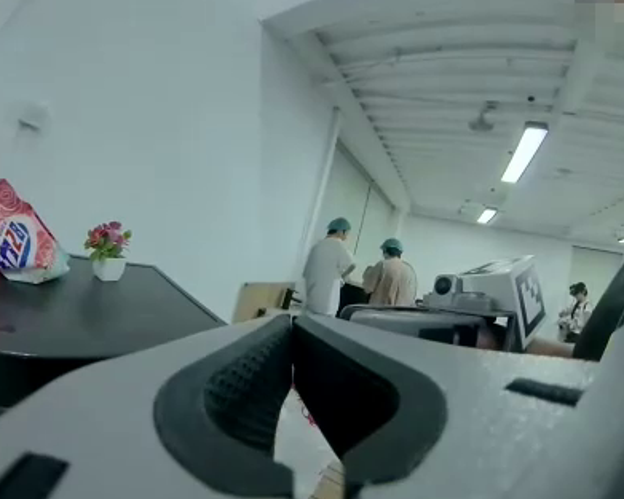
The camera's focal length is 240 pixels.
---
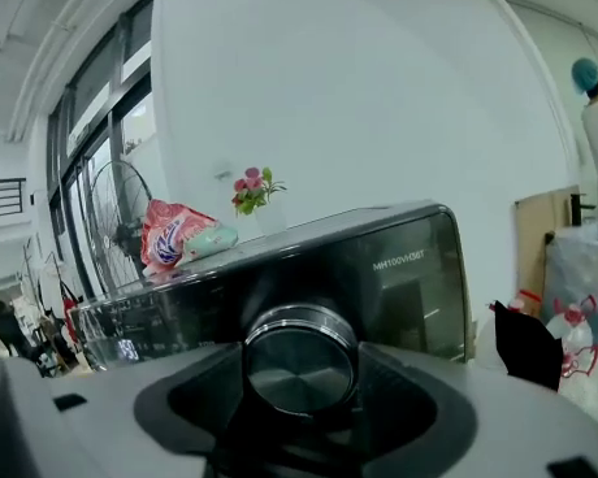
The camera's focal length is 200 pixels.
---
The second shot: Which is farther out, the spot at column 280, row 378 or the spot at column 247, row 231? the spot at column 247, row 231
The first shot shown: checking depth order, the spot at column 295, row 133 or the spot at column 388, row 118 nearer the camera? the spot at column 295, row 133
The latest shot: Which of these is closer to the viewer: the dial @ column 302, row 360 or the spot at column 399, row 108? the dial @ column 302, row 360
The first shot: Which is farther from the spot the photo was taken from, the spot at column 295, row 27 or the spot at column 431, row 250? the spot at column 431, row 250
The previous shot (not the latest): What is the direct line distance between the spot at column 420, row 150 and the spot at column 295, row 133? 205 cm
